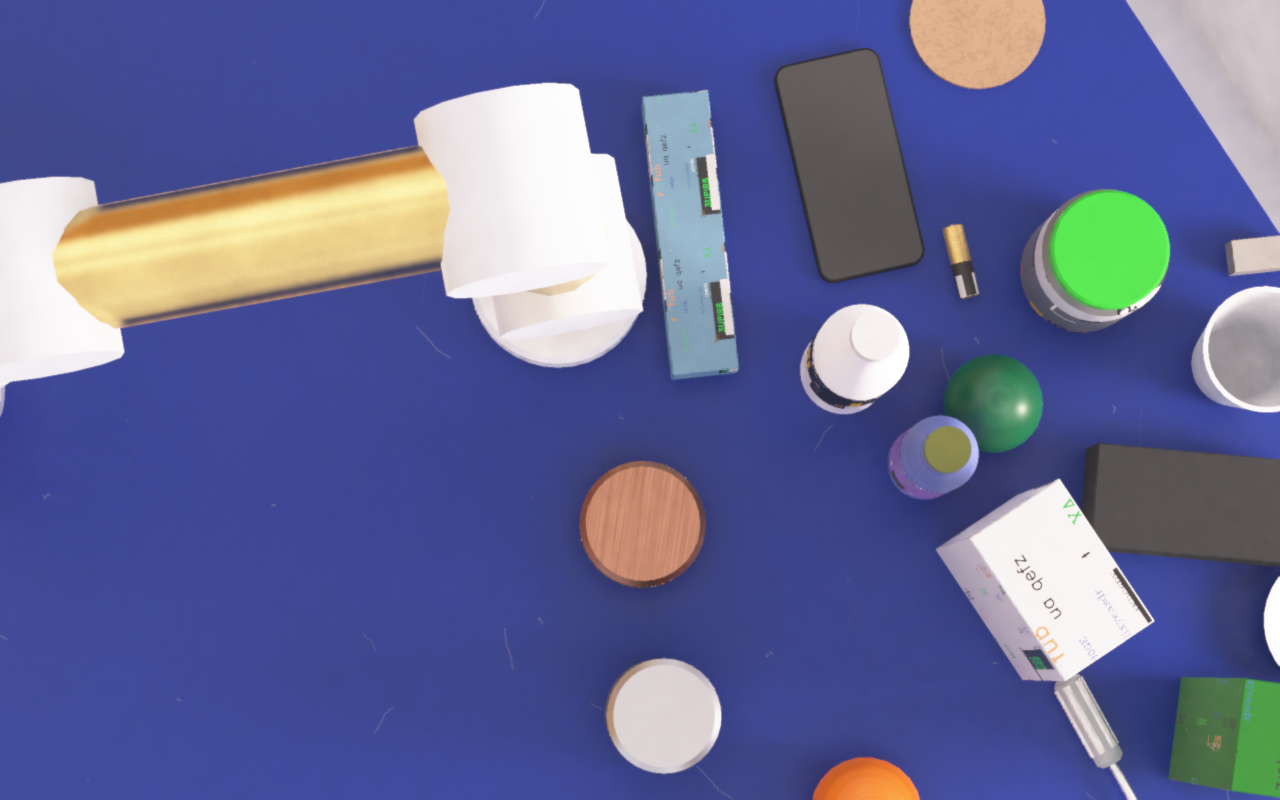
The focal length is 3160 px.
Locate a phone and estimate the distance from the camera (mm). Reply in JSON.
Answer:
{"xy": [849, 165], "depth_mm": 2180}

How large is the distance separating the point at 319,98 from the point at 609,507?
13.75 inches

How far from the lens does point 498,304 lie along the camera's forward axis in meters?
1.987

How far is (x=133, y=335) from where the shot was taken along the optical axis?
2167 mm

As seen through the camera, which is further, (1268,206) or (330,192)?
(1268,206)

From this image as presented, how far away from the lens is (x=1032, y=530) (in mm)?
1983

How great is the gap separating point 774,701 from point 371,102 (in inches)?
19.55

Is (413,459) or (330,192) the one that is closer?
(330,192)

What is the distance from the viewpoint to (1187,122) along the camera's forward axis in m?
2.196

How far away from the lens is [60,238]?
1753mm

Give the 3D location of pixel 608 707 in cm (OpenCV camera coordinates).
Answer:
(-2.0, 19.9, 204.7)

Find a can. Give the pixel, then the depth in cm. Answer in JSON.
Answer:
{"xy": [642, 524], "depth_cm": 212.9}

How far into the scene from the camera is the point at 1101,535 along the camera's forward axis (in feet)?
6.943

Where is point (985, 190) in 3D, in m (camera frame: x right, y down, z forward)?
(0.239, -0.145, 2.189)

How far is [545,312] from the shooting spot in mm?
1957

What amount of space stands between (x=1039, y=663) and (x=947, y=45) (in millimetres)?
447

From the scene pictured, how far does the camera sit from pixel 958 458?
203.0 centimetres

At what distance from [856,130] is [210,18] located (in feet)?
1.487

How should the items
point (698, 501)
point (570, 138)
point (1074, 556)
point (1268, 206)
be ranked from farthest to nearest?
point (1268, 206)
point (698, 501)
point (1074, 556)
point (570, 138)
